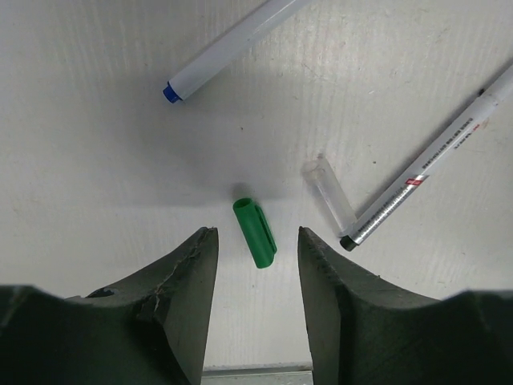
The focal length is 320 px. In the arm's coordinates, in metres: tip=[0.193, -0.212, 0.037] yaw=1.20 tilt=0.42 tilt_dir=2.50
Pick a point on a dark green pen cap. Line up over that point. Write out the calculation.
Dark green pen cap: pixel (250, 216)
Spot straight below the gripper: (253, 216)
Offset right in the image ≈ -0.001 m
Offset up in the image ≈ 0.001 m
Image right, in the arm's axes = (cos(yaw), sin(yaw)) = (cos(1.20), sin(1.20)) = (0.362, 0.932)
Image up, in the arm's axes = (-sin(yaw), cos(yaw)) = (-0.932, 0.362)
Move = offset right · image right + offset up · image up = -0.001 · (0.362, 0.932) + 0.001 · (-0.932, 0.362) = (-0.001, -0.001) m
New position = tip + move = (0.193, -0.212) + (-0.001, -0.001) = (0.192, -0.213) m
Length of the move = √((-0.001)² + (-0.001)²) = 0.001 m
Already lined up (within 0.02 m)? 0.001 < 0.02, so yes
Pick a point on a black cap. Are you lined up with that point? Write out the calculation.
Black cap: pixel (348, 244)
Spot straight below the gripper: (253, 216)
Offset right in the image ≈ 0.053 m
Offset up in the image ≈ -0.021 m
Image right, in the arm's axes = (cos(yaw), sin(yaw)) = (cos(1.20), sin(1.20)) = (0.362, 0.932)
Image up, in the arm's axes = (-sin(yaw), cos(yaw)) = (-0.932, 0.362)
Move = offset right · image right + offset up · image up = 0.053 · (0.362, 0.932) + (-0.021) · (-0.932, 0.362) = (0.039, 0.042) m
New position = tip + move = (0.193, -0.212) + (0.039, 0.042) = (0.232, -0.170) m
Length of the move = √(0.039² + 0.042²) = 0.057 m
Lined up (within 0.02 m)? 0.057 ≥ 0.02, so no
